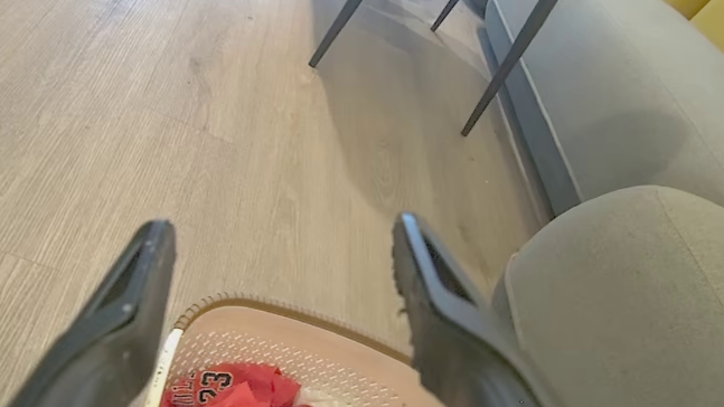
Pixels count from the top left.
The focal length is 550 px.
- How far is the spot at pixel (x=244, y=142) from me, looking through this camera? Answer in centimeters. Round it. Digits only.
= 86
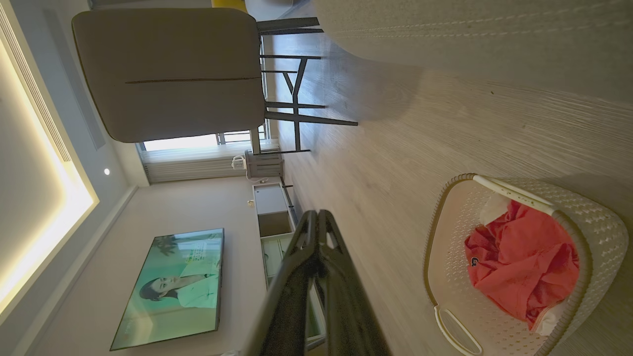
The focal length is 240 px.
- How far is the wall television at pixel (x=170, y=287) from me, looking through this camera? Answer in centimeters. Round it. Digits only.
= 218
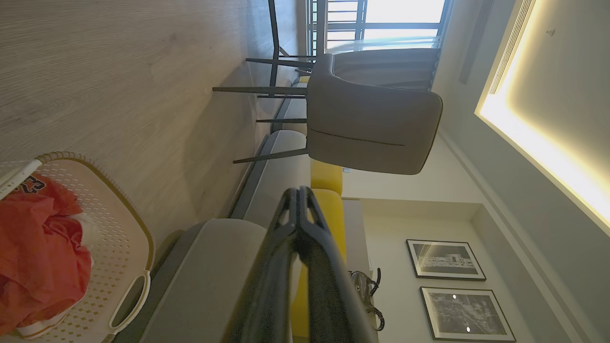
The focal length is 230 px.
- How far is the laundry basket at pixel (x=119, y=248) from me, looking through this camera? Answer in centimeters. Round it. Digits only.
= 45
